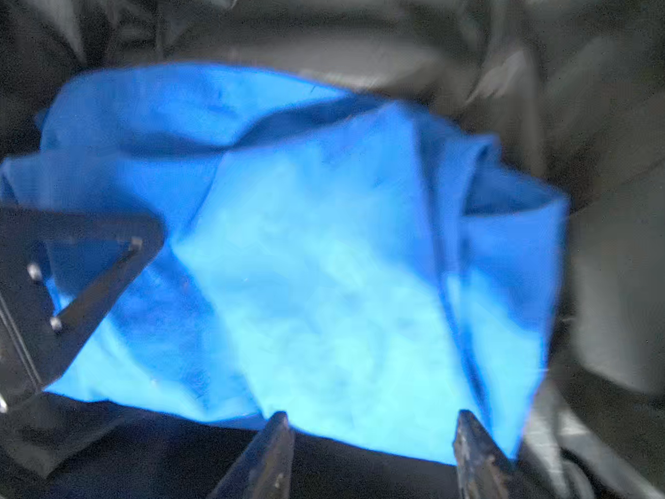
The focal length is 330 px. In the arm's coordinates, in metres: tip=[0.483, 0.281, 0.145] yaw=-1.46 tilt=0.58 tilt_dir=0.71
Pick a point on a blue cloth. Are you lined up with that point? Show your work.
Blue cloth: at (319, 257)
Spot straight below the gripper: (405, 361)
Offset right in the image ≈ -0.038 m
Offset up in the image ≈ 0.044 m
Image right, in the arm's axes = (cos(yaw), sin(yaw)) = (cos(-1.46), sin(-1.46)) = (0.111, -0.994)
Image up, in the arm's axes = (-sin(yaw), cos(yaw)) = (0.994, 0.111)
Move = offset right × image right + offset up × image up = -0.038 × (0.111, -0.994) + 0.044 × (0.994, 0.111) = (0.040, 0.043) m
Goal = tip + move = (0.483, 0.281) + (0.040, 0.043) = (0.523, 0.324) m
Length of the move = √(0.040² + 0.043²) = 0.059 m
Lined up (within 0.02 m)? 0.059 ≥ 0.02, so no
